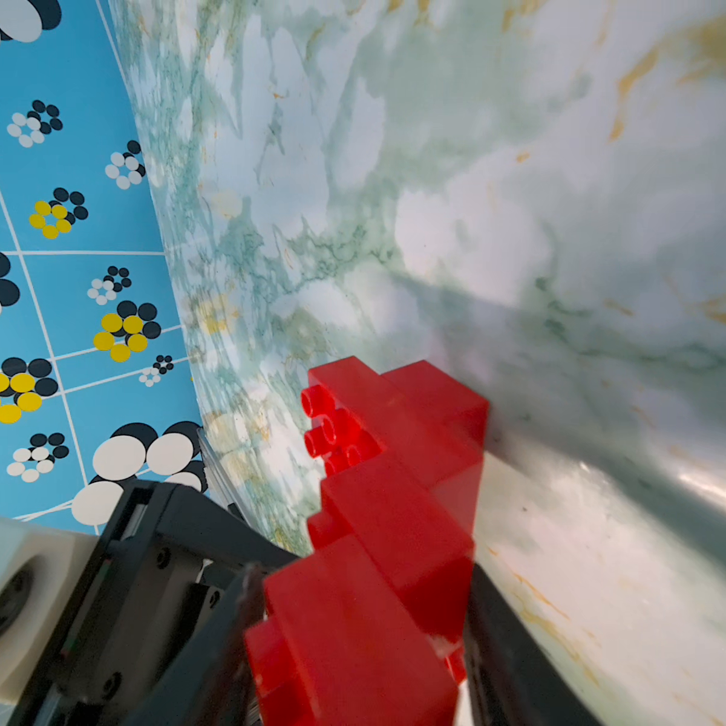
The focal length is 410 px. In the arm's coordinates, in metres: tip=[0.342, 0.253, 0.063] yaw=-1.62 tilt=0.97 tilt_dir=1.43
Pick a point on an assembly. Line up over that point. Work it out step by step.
Assembly: pixel (388, 516)
Where the gripper would land: (501, 493)
Offset right in the picture ≈ 0.009 m (as if seen from straight overhead; perspective puts the point's pixel left of the landing spot)
Offset up in the picture ≈ 0.024 m (as if seen from straight overhead; perspective puts the point's pixel below the landing spot)
Picture right, in the arm's axes = (cos(yaw), sin(yaw)) = (cos(-1.62), sin(-1.62)) = (-0.049, -0.999)
Picture up, in the arm's axes = (-sin(yaw), cos(yaw)) = (0.999, -0.049)
Move = offset right · picture right + offset up · picture up = 0.009 · (-0.049, -0.999) + 0.024 · (0.999, -0.049) = (0.024, -0.010) m
New position = tip + move = (0.342, 0.253) + (0.024, -0.010) = (0.366, 0.243) m
Length of the move = √(0.024² + (-0.010)²) = 0.026 m
Lined up before moving (within 0.02 m)? 0.026 ≥ 0.02, so no
